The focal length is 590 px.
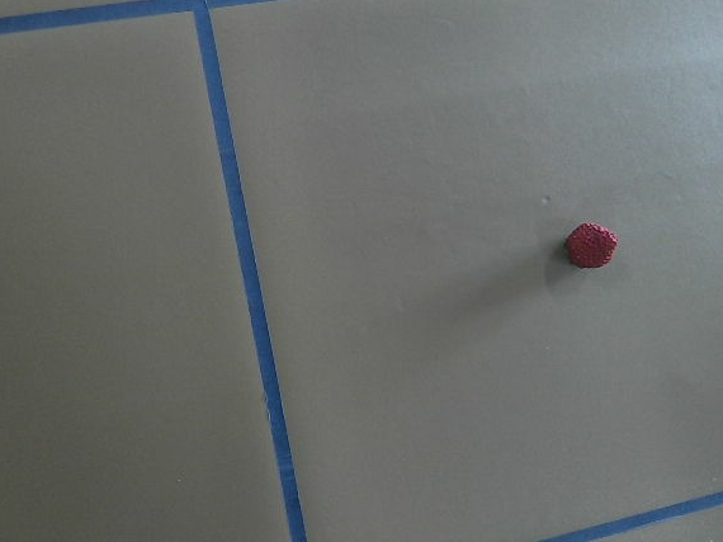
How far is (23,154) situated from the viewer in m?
0.347

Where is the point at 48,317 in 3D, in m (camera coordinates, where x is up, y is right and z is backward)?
(-0.028, -0.188, -0.352)

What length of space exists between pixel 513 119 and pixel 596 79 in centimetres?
6.8

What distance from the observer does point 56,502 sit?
1.169ft

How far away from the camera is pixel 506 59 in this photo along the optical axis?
395 millimetres

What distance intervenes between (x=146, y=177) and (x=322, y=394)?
6.91 inches

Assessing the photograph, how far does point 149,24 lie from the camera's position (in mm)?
357

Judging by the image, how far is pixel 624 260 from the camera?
41.4 centimetres

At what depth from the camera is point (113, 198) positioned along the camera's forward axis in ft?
1.169

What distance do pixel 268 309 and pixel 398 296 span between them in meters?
0.085

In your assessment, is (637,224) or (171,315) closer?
(171,315)

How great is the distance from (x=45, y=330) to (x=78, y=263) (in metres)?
0.045

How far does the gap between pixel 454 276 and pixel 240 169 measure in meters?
0.156

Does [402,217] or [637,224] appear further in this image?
[637,224]

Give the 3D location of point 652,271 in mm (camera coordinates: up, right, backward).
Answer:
(0, 204, -418)

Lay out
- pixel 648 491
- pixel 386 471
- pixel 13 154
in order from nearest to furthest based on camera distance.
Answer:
pixel 13 154 < pixel 386 471 < pixel 648 491

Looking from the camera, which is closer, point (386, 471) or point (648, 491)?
point (386, 471)

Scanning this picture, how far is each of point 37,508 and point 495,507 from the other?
291 mm

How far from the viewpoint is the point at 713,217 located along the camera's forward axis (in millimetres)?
424

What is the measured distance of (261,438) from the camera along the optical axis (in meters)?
0.376

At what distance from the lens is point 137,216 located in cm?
35.9

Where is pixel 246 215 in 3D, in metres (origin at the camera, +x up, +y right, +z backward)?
(0.035, -0.072, -0.371)

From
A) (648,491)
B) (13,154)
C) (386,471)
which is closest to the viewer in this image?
(13,154)
